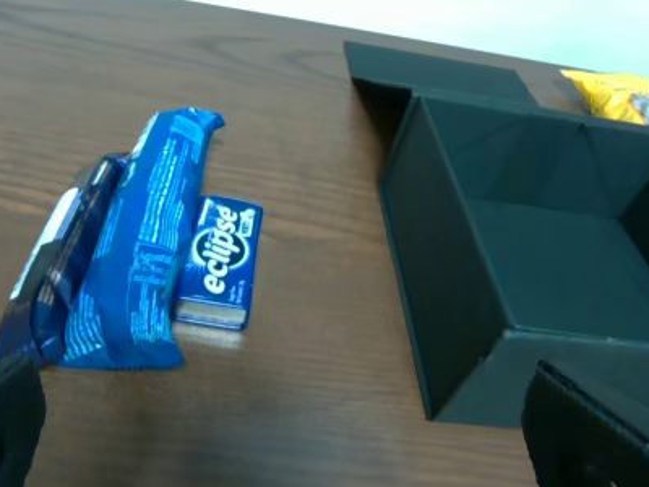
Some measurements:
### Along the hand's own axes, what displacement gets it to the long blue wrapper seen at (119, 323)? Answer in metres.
Left: 0.070 m, down: 0.080 m, forward: 0.114 m

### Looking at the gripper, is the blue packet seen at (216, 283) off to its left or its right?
Left

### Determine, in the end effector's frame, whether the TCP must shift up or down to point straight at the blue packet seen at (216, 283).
Down

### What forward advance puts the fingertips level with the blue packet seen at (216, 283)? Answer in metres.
0.153 m

